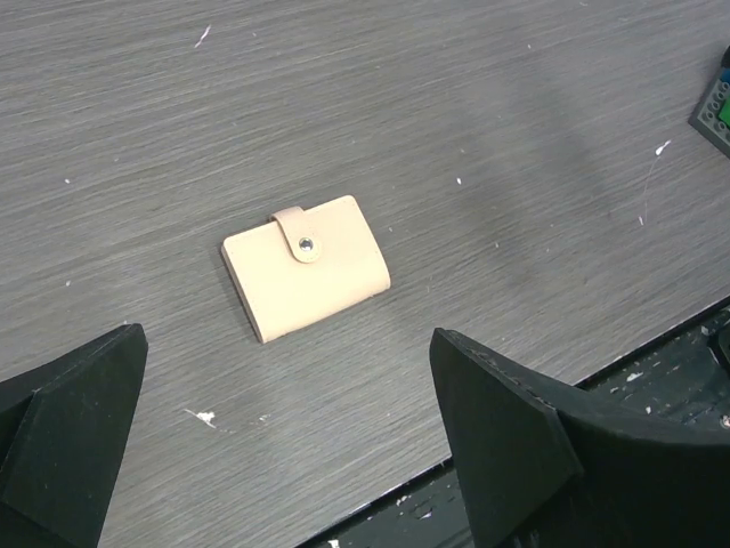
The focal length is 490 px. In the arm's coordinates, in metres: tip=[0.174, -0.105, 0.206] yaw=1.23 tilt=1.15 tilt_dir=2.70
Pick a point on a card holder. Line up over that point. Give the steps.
Card holder: pixel (307, 265)
Spot straight below the gripper: (226, 376)
Error right in the image ≈ 0.052 m
Error up in the image ≈ 0.075 m
Image right, in the arm's axes = (cos(yaw), sin(yaw)) = (cos(1.23), sin(1.23)) = (0.334, 0.942)
Image up, in the arm's axes = (-sin(yaw), cos(yaw)) = (-0.942, 0.334)
Move = error right · image right + error up · image up = 0.052 · (0.334, 0.942) + 0.075 · (-0.942, 0.334) = (-0.053, 0.074) m
Target = tip + move = (0.174, -0.105) + (-0.053, 0.074) = (0.121, -0.031) m
Distance to move = √((-0.053)² + 0.074²) = 0.091 m
Already lined up (within 0.02 m)? 0.091 ≥ 0.02, so no
